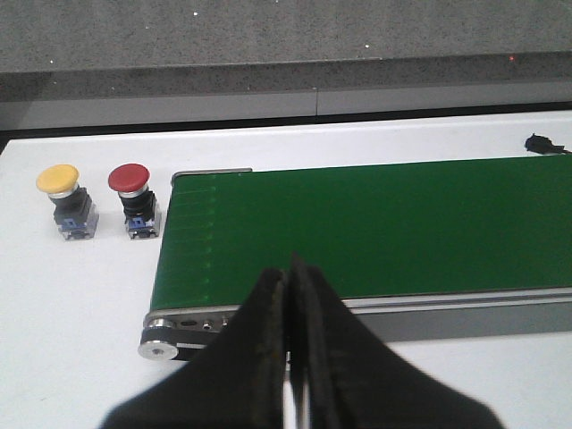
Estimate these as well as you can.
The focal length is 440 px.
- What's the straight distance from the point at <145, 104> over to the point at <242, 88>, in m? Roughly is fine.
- about 0.13 m
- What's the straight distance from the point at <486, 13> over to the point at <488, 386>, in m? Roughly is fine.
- about 0.50 m
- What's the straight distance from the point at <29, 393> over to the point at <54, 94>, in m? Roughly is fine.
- about 0.36 m
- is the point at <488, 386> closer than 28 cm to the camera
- nope
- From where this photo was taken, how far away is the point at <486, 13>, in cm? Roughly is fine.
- about 62 cm
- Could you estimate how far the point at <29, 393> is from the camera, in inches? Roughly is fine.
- about 14 in
